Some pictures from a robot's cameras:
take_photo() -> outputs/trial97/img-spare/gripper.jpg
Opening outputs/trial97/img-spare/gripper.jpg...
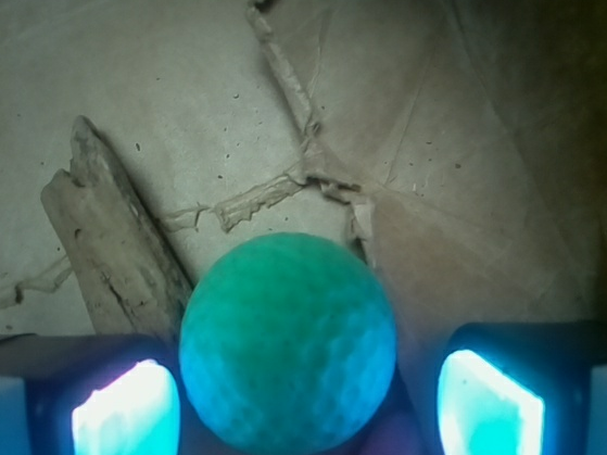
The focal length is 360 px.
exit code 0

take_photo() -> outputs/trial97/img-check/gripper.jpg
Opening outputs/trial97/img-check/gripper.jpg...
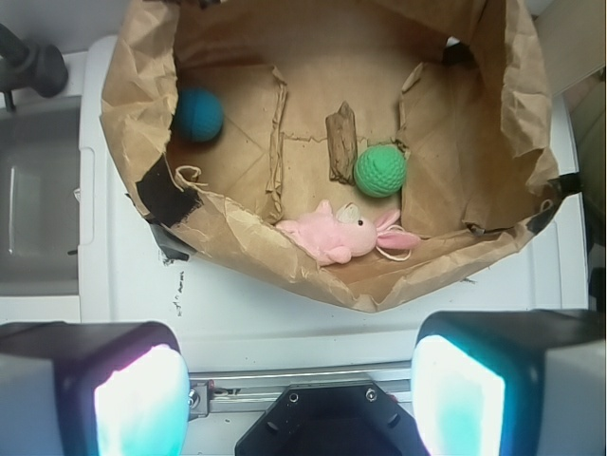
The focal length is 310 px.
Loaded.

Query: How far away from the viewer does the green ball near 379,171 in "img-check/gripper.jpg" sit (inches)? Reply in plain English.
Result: 9.0 in, roughly.
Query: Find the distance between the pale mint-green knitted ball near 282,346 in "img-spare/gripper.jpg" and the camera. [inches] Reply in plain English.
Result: 2.1 in.
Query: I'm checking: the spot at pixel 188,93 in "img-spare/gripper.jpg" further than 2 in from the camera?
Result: yes
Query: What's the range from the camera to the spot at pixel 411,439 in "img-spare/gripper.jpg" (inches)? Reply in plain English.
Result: Close to 3.0 in.
